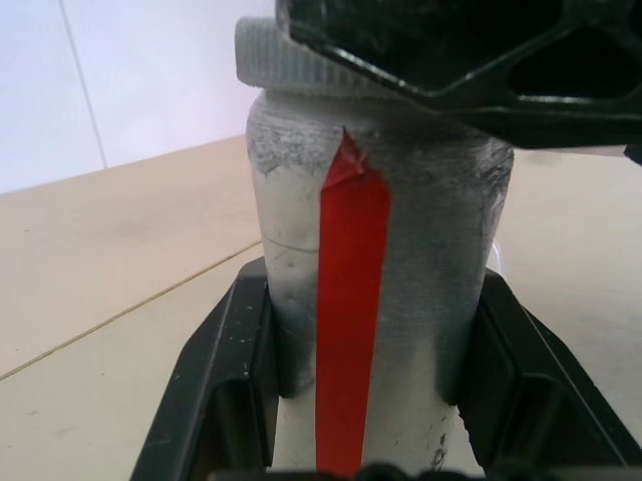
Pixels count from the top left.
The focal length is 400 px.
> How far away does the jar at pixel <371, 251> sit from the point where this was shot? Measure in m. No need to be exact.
Approx. 0.06 meters
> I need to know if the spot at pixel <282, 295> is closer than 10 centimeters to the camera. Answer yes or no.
Yes
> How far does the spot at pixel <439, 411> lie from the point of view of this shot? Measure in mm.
Approx. 76 millimeters
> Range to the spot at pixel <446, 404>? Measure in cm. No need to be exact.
Approx. 8 centimeters
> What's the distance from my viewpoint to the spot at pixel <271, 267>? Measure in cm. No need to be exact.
Approx. 7 centimeters
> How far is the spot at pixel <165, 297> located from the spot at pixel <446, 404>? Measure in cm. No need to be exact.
Approx. 24 centimeters
